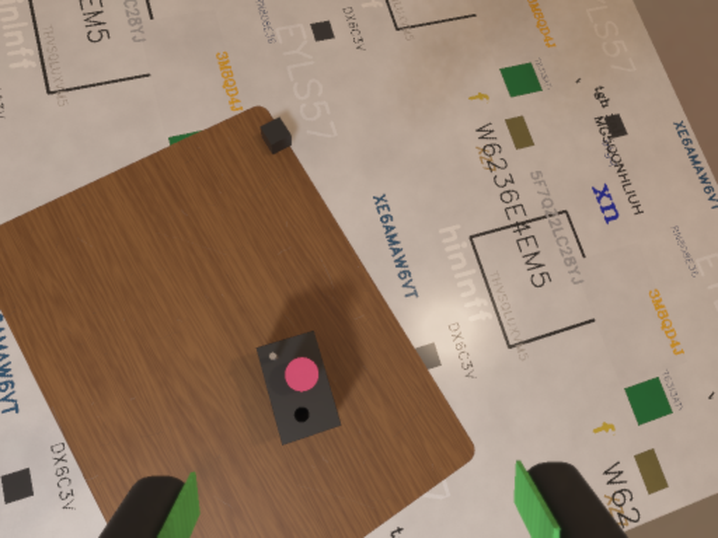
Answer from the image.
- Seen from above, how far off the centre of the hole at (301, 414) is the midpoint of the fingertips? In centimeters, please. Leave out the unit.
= 1.3
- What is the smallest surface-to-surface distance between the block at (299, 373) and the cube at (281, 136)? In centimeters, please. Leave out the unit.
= 17.3
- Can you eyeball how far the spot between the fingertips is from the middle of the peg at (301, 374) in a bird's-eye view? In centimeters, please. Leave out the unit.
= 2.8
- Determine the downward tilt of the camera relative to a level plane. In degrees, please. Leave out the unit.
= 76
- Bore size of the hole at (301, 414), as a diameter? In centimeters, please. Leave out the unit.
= 1.1
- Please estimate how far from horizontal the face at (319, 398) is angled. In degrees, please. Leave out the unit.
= 0
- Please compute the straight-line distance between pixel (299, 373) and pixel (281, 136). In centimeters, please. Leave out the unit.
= 22.3
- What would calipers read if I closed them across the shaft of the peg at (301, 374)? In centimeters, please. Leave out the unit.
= 2.1
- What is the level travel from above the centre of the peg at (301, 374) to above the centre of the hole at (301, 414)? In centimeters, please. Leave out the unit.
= 2.8
